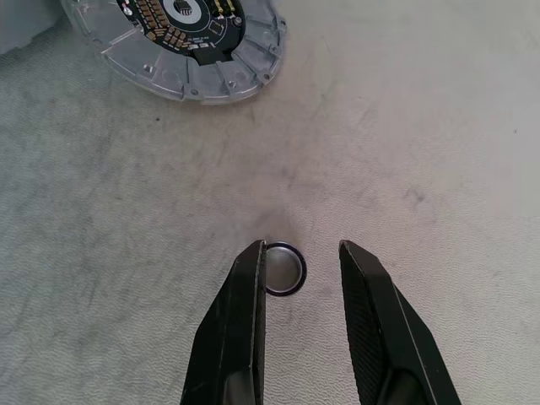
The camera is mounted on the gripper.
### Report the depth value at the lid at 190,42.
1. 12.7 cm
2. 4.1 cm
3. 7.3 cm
1

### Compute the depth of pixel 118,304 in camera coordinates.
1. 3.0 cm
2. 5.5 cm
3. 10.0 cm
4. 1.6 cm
3

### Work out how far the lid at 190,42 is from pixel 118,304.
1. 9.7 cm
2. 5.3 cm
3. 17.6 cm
1

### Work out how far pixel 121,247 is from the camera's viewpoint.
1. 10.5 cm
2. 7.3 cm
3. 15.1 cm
1

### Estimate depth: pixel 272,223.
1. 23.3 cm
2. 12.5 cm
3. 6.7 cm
2

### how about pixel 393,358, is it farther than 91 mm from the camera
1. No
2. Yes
1

